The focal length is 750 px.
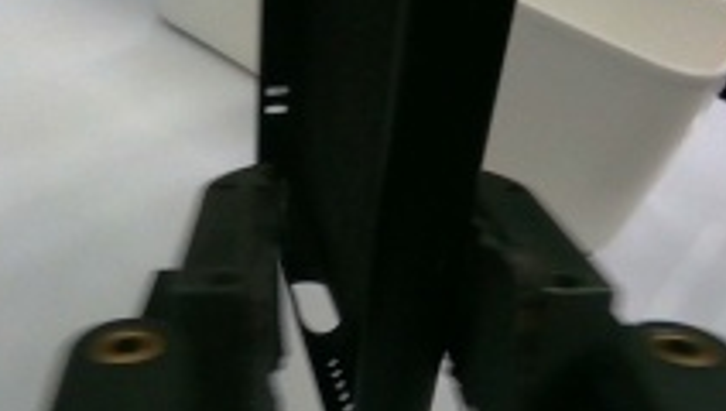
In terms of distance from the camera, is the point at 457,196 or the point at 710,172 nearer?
the point at 457,196

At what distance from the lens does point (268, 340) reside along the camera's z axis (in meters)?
0.084

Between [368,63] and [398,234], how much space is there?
18 millimetres

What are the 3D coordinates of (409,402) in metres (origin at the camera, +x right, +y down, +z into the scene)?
(0.005, 0.023, 0.086)

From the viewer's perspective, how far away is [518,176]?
308mm

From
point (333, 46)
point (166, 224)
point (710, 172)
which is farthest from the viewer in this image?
point (710, 172)

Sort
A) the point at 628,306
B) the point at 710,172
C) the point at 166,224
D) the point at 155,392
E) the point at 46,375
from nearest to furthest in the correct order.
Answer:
the point at 155,392, the point at 46,375, the point at 166,224, the point at 628,306, the point at 710,172

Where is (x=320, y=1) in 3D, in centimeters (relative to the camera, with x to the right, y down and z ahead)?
(-0.6, -3.0, 10.8)

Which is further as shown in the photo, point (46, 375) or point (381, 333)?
point (46, 375)

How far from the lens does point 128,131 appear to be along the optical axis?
1.053ft

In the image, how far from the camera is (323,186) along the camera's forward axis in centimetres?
10.5

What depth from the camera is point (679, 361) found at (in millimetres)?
74

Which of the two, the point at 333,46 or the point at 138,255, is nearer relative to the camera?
the point at 333,46

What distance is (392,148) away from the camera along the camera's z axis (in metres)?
0.071

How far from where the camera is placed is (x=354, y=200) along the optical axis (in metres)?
0.085

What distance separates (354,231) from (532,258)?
0.020 metres

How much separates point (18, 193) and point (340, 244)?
225mm

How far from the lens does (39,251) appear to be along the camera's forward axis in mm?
256

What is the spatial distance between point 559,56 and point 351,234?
207mm

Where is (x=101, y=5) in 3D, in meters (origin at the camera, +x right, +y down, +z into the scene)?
(-0.147, -0.112, 0.404)

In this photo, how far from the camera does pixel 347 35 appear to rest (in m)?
0.087

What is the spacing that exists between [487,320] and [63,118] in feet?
0.924
